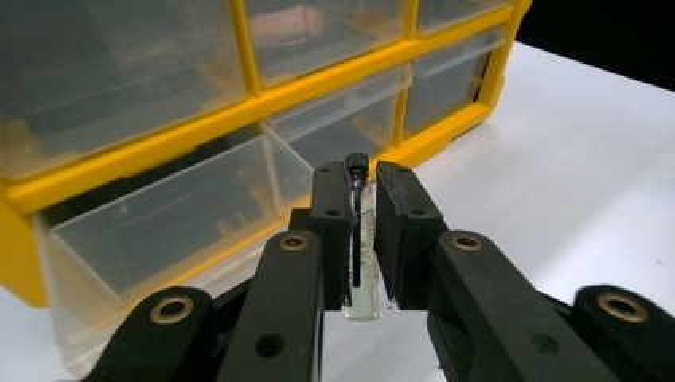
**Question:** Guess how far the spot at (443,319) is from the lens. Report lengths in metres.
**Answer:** roughly 0.076 metres

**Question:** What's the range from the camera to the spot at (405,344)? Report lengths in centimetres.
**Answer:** roughly 21.1 centimetres

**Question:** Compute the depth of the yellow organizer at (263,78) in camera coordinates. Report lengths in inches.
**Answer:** roughly 7.5 inches

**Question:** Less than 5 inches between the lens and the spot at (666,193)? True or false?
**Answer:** false

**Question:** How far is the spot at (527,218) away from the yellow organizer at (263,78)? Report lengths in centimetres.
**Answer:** roughly 23.2 centimetres

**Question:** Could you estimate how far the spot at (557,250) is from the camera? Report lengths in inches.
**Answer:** roughly 10.2 inches

